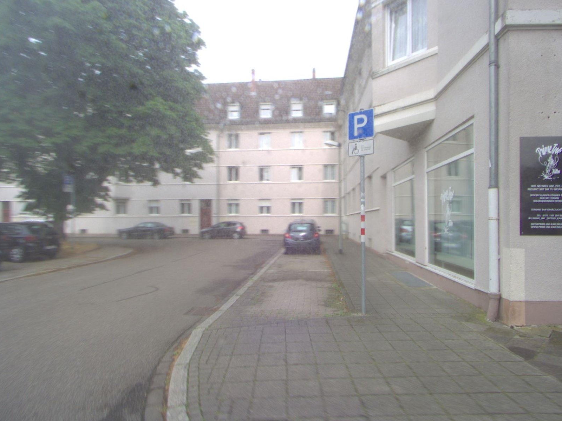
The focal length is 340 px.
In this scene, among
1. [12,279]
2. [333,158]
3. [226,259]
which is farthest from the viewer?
[333,158]

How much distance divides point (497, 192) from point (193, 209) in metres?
30.4

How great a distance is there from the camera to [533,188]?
457 cm

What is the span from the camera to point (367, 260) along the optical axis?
1230 cm

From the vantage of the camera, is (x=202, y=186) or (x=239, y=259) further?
(x=202, y=186)

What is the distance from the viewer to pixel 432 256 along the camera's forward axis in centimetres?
800

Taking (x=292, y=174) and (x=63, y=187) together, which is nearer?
(x=63, y=187)

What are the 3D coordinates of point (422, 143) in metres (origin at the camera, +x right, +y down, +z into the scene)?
(3.35, -1.53, 8.30)

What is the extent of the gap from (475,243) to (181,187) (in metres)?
29.9

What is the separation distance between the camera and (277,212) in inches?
1273

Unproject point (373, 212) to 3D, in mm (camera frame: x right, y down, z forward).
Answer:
(4031, 80, 15162)

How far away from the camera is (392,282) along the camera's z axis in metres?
7.96

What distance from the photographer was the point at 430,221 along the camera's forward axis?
8.04 m

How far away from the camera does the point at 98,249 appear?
1659cm

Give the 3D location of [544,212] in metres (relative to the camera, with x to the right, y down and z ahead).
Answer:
(3.42, 0.02, 4.58)

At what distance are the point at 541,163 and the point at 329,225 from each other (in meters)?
27.3

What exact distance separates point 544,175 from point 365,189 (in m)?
13.0

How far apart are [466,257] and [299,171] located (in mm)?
26441

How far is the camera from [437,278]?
24.2ft

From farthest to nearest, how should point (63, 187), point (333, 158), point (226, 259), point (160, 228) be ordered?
point (333, 158) > point (160, 228) > point (63, 187) > point (226, 259)

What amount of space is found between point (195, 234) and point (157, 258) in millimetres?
18876

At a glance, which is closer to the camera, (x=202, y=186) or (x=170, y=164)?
(x=170, y=164)

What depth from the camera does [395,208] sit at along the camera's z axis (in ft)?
37.1
